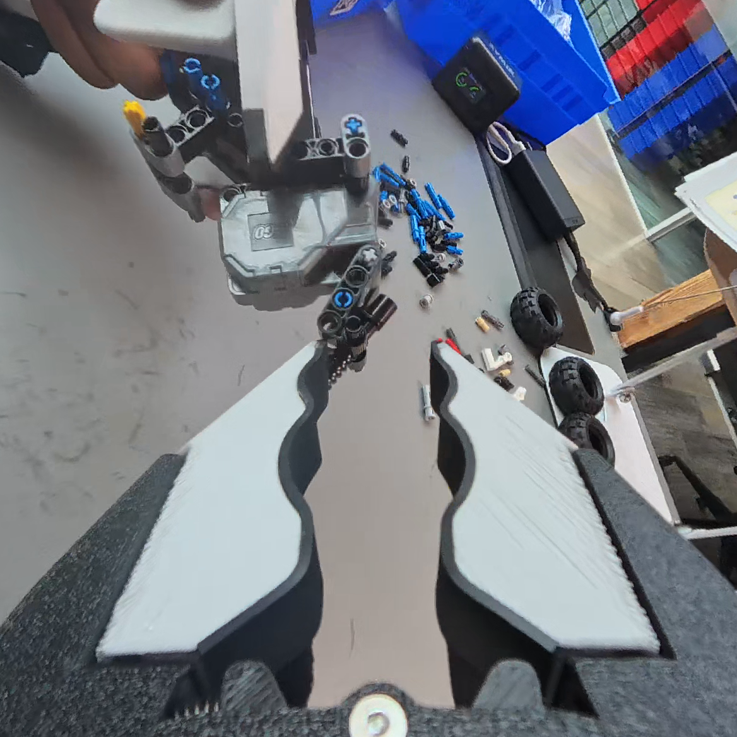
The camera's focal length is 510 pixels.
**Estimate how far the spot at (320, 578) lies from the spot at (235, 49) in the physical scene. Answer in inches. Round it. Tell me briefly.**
Between the spot at (235, 49) and the spot at (320, 578), the distance is 6 in.

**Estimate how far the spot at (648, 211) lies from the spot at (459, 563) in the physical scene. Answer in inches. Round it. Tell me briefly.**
Between the spot at (459, 563) and the spot at (648, 211), the distance is 191 in.

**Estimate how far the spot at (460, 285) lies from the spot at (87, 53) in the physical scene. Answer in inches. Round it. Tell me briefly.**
Between the spot at (87, 53) and the spot at (460, 285), the distance is 11 in.

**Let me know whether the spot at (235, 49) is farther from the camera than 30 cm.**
No.

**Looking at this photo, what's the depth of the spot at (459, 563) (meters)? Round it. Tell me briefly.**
From the lens, the spot at (459, 563) is about 0.07 m away.

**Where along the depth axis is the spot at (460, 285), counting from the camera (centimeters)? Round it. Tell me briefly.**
The z-distance from the camera to the spot at (460, 285) is 42 cm.

